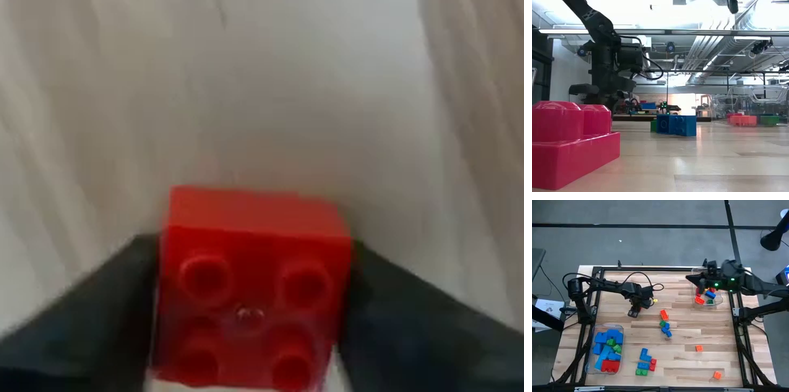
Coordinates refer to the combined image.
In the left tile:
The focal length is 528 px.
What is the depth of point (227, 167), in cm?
9.3
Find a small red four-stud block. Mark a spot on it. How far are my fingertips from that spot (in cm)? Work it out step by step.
Where the fingertips would meet: pixel (247, 261), depth: about 11.0 cm
Small red four-stud block: pixel (253, 290), depth: about 8.6 cm
Forward = object depth - fingertip depth = 8.6 - 11.0 = -2.4 cm
Right of the fingertips: about -0.1 cm
Down from the fingertips: about 0.1 cm
Straight-line distance = sqrt(forward^2 + right^2 + down^2) = sqrt((-2.4)^2 + (-0.1)^2 + 0.1^2) = 2.4 cm
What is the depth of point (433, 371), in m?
0.065
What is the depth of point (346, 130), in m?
0.091
